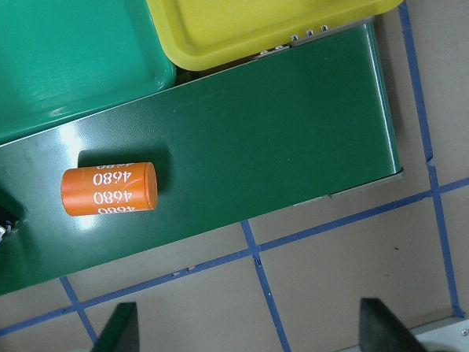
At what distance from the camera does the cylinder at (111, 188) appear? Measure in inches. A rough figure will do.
14 in
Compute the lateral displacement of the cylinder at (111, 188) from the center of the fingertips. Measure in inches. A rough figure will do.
Left: 4 in
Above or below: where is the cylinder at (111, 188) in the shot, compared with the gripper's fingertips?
Above
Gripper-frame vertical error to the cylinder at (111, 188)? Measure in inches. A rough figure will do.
Up: 1 in
